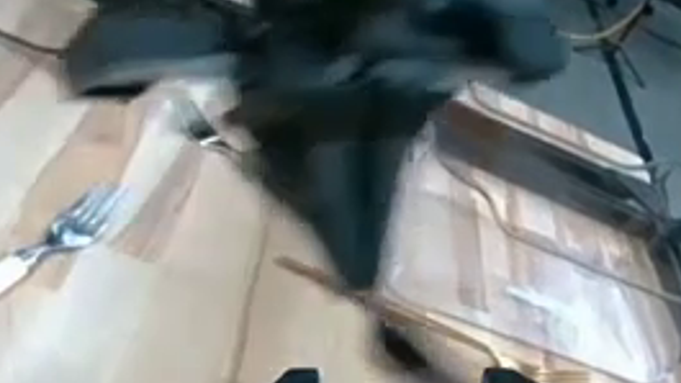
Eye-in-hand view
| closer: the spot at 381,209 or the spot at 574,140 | The spot at 381,209. |
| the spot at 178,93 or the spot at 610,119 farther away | The spot at 610,119. |
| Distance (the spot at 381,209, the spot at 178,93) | 38.9 cm. |
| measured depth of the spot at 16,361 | 39.4 cm. |
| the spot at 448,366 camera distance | 52.3 cm. |
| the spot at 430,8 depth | 26.1 cm. |
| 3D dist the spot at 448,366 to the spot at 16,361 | 26.0 cm. |
